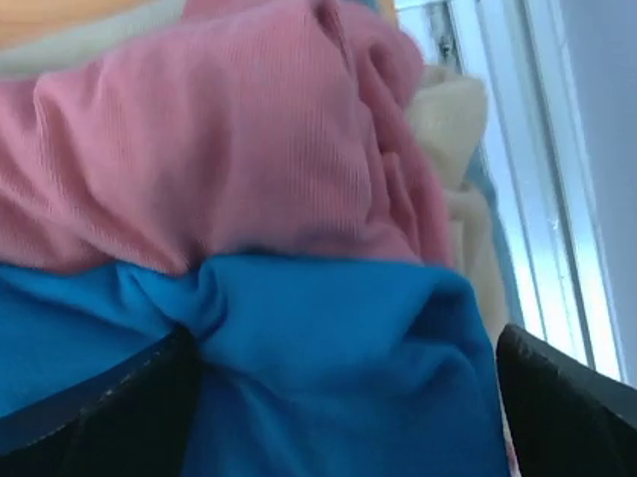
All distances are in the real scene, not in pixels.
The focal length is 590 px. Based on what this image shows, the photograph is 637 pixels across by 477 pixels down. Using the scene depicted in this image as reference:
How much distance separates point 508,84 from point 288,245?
0.16m

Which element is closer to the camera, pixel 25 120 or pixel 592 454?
pixel 592 454

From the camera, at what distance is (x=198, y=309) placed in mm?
114

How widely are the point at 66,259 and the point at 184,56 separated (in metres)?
0.04

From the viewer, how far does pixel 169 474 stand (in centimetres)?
11.9

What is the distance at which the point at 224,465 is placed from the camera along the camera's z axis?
11.5 cm

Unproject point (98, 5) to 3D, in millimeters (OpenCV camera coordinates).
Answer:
(-67, -71, 184)

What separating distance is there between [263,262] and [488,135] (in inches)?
5.81

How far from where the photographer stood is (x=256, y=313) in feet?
0.37

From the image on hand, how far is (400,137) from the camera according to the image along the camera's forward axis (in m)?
0.13

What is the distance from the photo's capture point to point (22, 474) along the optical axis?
7.2 centimetres

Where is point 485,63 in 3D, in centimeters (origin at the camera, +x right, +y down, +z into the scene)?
(6.0, -6.3, 21.0)

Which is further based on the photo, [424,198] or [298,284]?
[424,198]

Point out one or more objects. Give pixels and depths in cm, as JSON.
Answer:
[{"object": "salmon-red shirt", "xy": [178, 161], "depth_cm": 11.0}]

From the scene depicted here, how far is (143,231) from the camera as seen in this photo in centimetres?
11.3

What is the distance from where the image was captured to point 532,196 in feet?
0.78

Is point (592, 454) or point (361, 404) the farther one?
point (361, 404)

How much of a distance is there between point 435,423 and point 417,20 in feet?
0.48
